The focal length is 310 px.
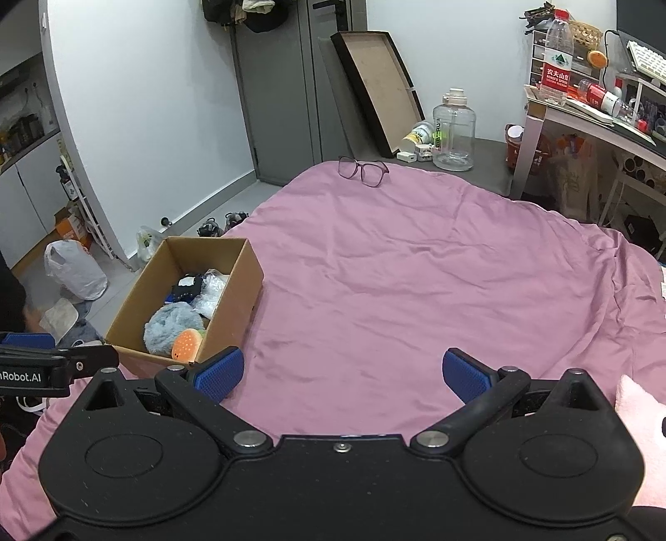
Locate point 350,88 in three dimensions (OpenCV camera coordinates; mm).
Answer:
(23, -535, 782)

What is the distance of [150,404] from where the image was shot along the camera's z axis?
7.4 centimetres

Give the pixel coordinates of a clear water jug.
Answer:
[454,131]

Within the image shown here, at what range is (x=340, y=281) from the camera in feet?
1.546

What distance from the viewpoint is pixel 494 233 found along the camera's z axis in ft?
1.702

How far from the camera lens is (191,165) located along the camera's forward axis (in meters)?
1.379

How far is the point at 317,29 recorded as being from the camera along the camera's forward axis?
1.010 m

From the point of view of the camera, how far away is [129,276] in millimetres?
1234

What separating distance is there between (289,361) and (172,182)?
1.335 metres

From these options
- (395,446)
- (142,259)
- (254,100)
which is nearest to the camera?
(395,446)

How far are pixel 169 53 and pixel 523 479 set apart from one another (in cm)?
163.2

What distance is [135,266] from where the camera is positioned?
4.116 ft

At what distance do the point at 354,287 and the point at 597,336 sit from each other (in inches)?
15.18

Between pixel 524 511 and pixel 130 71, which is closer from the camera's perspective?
pixel 524 511

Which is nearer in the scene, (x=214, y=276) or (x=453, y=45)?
(x=214, y=276)

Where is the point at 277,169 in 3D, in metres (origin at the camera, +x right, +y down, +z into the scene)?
(-0.373, -0.599, 1.687)

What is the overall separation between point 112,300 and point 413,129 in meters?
1.418

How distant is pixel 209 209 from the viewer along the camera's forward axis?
1.560 meters

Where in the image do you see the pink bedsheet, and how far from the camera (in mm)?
[416, 271], 472 mm
